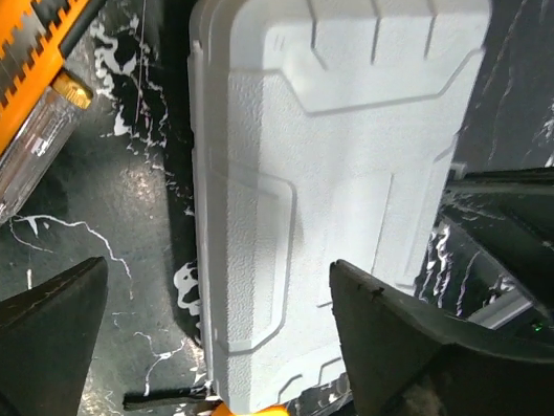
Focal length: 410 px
Looking at this frame, should the TCP go left to align with the small screwdriver @ (x=46, y=130)? Yes or no? yes
How far must I translate sideways so my jaws align with the orange utility knife @ (x=46, y=4), in centimetres? It comes to 5.1 cm left.
Ignoring left-right and up-down, how far ahead of the fingers along the approach axis is the orange utility knife @ (x=46, y=4), in centimetres? 4.4 cm along the approach axis.
